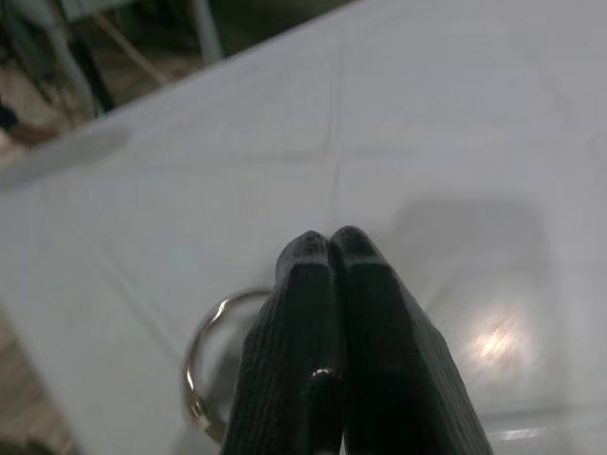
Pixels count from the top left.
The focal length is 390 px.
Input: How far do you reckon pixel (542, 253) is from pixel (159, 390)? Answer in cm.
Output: Measured in 3D, the distance from pixel (542, 253) to pixel (159, 390) is 13.1 centimeters.
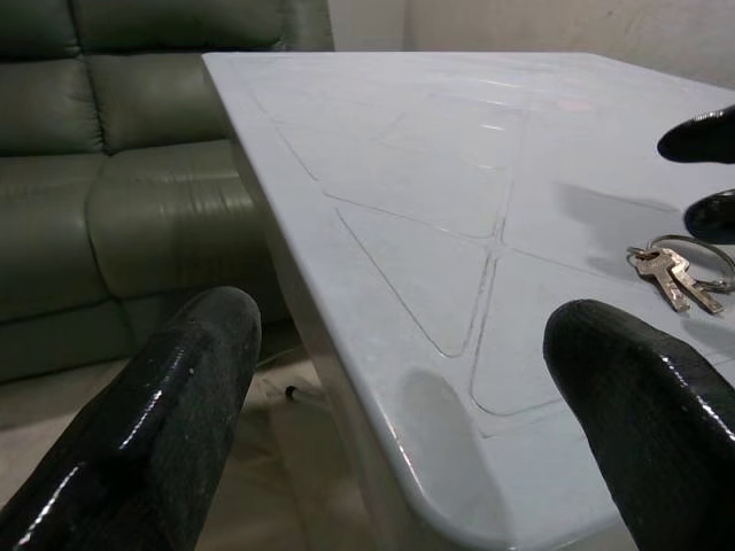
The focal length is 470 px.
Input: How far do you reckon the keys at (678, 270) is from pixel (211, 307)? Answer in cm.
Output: Measured in 3D, the distance from the keys at (678, 270) to pixel (211, 307) is 21.8 centimeters.
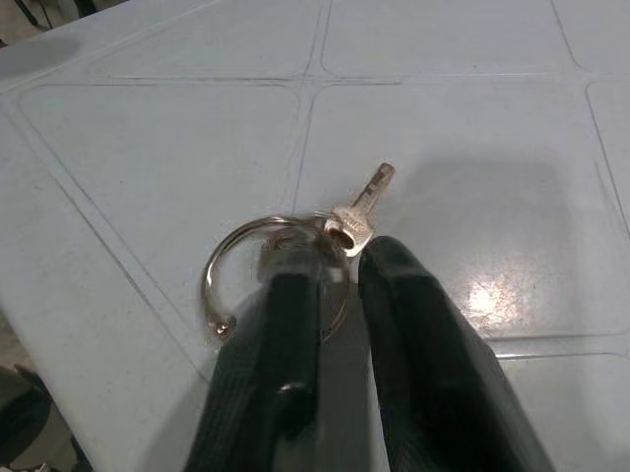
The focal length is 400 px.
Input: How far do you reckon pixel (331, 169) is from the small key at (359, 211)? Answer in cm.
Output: Measured in 3D, the distance from pixel (331, 169) to the small key at (359, 211) is 2.1 centimeters.
